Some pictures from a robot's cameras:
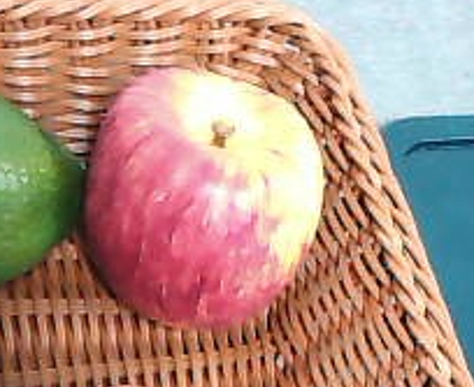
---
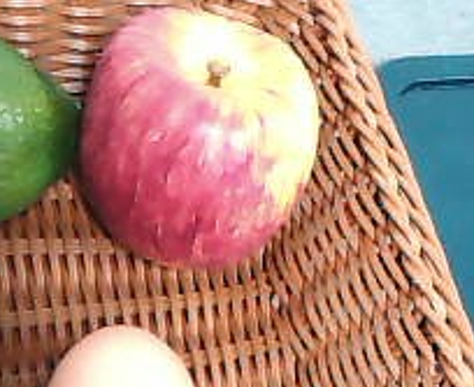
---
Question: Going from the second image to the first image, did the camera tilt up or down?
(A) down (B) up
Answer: (B) up

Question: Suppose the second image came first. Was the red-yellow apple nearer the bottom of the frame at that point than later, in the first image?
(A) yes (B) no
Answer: (B) no

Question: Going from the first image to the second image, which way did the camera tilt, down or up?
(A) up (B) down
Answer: (B) down

